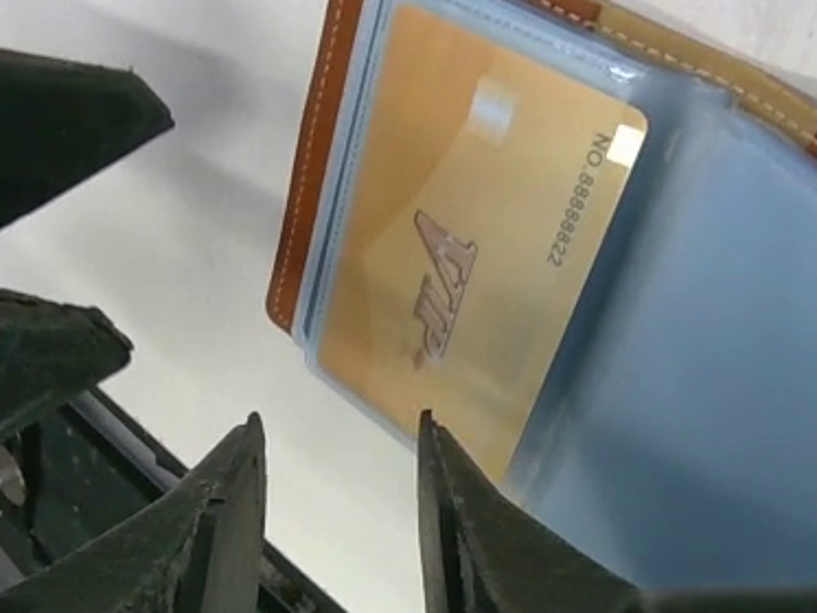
<question>Moving forward 0.05 meters along where it's aimed, does the hand stay short of the tan-gold credit card at x=493, y=158?</question>
<answer>no</answer>
<question>In this image, is the wallet at x=723, y=344 less than 0.03 meters from the tips of the fingers?</question>
<answer>no</answer>
<question>Which way is the tan-gold credit card at x=493, y=158, left or right of the gripper jaws?</question>
<answer>right</answer>
